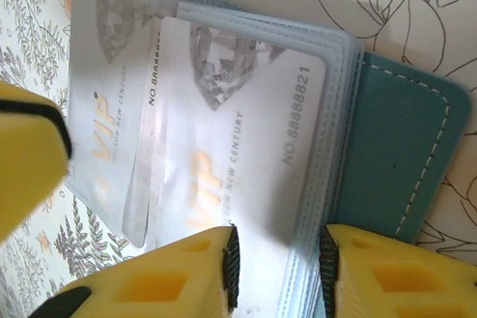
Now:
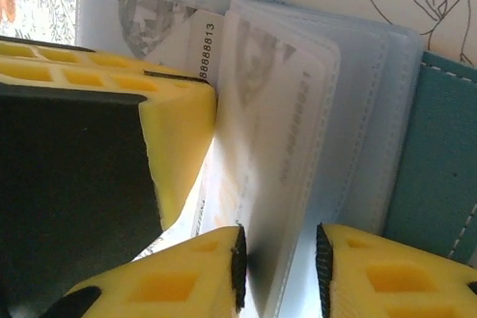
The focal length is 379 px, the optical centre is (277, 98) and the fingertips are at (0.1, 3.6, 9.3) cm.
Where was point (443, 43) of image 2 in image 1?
[387, 45]
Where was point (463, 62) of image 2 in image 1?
[405, 63]
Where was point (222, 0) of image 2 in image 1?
[175, 5]
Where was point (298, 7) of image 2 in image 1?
[255, 12]
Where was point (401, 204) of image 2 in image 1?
[347, 196]
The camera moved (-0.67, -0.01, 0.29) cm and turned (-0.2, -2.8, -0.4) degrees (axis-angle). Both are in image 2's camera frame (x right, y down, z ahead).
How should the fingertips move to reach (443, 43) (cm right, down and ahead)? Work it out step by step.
Match in image 1: (387, 45)
Lens distortion: small
Without the rotation = (387, 45) rotated by (0.2, 2.8, 0.4) degrees = (408, 44)
Disparity in x = 408 - 443 = -35 px
Pixels from centre = 408 - 277 = 131 px
Depth = (focal length · move right - pixels from centre · move ahead) / disparity = (379 · (-0.67) - 131 · 0.29) / (-35) = (-253.93 - 37.99) / (-35) = -291.92 / (-35) = 8.3 cm
Right of the camera = (x - centre x) · depth / focal length = (443 - 277) · 8.3 / 379 = 3.6 cm
Down from the camera = (y - centre y) · depth / focal length = (43 - 98) · 8.3 / 379 = -1.2 cm
Offset = (right, down, depth) - fingertips = (3.6, -1.2, 8.3) - (0.1, 3.6, 9.3) = (3.5, -4.8, -1.0) cm
Between the fingers? no
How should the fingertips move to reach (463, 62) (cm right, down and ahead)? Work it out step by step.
Match in image 1: (405, 63)
Lens distortion: small
Without the rotation = (405, 63) rotated by (0.2, 2.8, 0.4) degrees = (426, 62)
Disparity in x = 426 - 463 = -37 px
Pixels from centre = 426 - 277 = 149 px
Depth = (focal length · move right - pixels from centre · move ahead) / disparity = (379 · (-0.67) - 149 · 0.29) / (-37) = (-253.93 - 43.21) / (-37) = -297.14 / (-37) = 8.0 cm
Right of the camera = (x - centre x) · depth / focal length = (463 - 277) · 8.0 / 379 = 3.9 cm
Down from the camera = (y - centre y) · depth / focal length = (62 - 98) · 8.0 / 379 = -0.8 cm
Offset = (right, down, depth) - fingertips = (3.9, -0.8, 8.0) - (0.1, 3.6, 9.3) = (3.8, -4.4, -1.3) cm
Between the fingers? no
